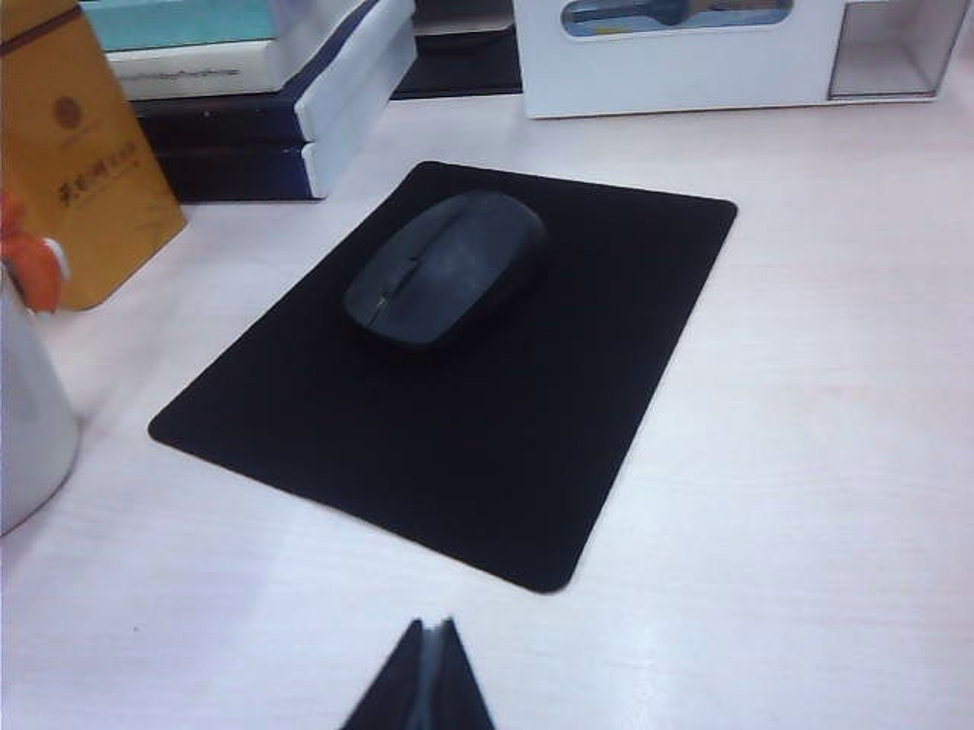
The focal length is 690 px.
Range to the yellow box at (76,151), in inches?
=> 12.6 in
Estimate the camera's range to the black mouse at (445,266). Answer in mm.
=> 283 mm
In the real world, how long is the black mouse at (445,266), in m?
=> 0.090 m
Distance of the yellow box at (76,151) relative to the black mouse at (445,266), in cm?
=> 18.5 cm
